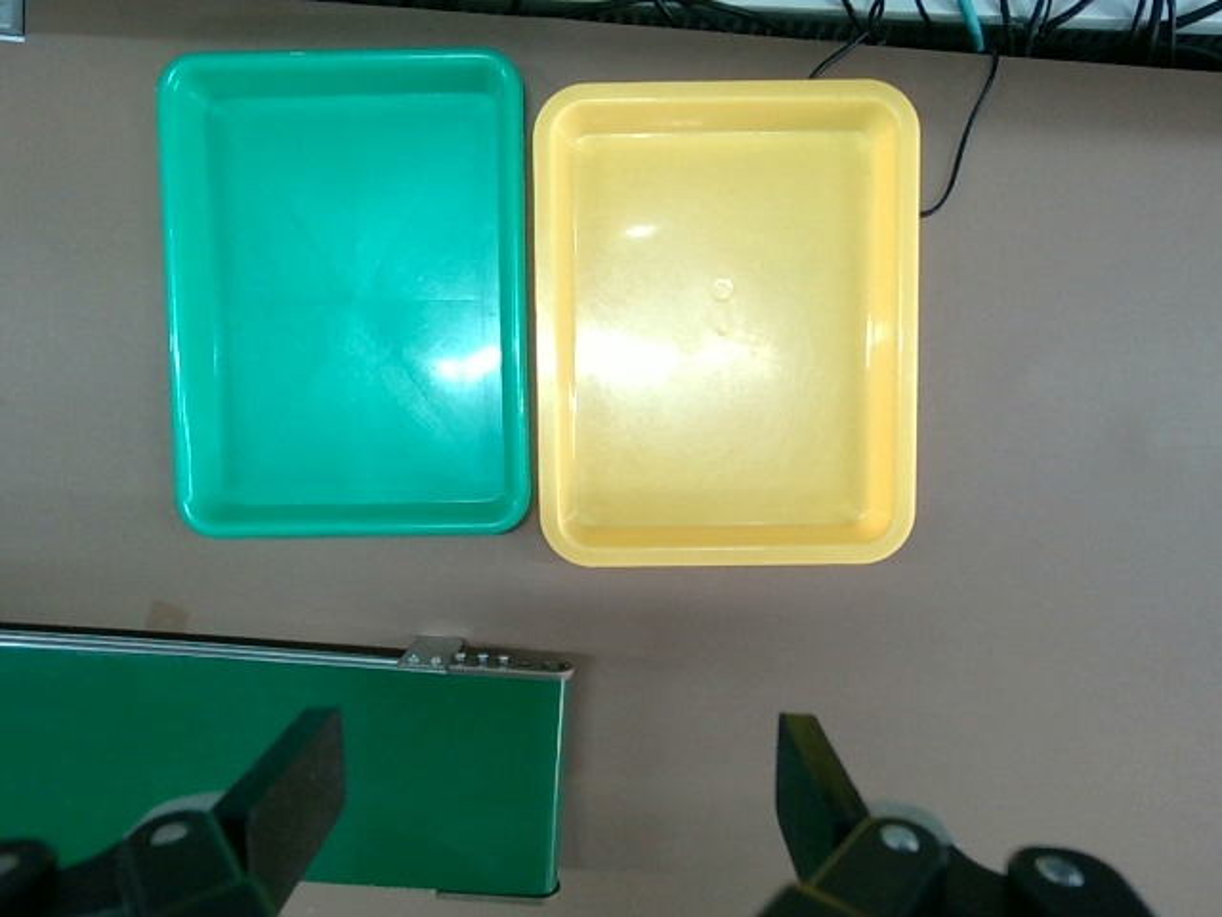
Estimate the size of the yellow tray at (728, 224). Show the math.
Physical size: about 33.2 cm
Edges: (726, 83), (726, 562)
Size in the image = 562 - 83 = 479 px
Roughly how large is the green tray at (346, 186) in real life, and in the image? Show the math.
Physical size: about 33.6 cm
Edges: (340, 53), (348, 534)
Size in the image = sqrt((348 - 340)^2 + (534 - 53)^2) = 481 px
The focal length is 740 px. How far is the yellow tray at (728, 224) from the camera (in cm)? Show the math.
Depth = focal length * physical size / size in the image = 740 * 33.2 / 479 = 51.3 cm
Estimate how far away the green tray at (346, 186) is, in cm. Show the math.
Depth = focal length * physical size / size in the image = 740 * 33.6 / 481 = 51.7 cm
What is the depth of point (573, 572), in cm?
55.0
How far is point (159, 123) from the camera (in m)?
0.511
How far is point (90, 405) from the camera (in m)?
0.544
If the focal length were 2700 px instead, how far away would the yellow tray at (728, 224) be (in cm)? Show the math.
Depth = focal length * physical size / size in the image = 2700 * 33.2 / 479 = 187.1 cm
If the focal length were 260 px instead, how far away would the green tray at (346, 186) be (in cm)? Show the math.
Depth = focal length * physical size / size in the image = 260 * 33.6 / 481 = 18.2 cm
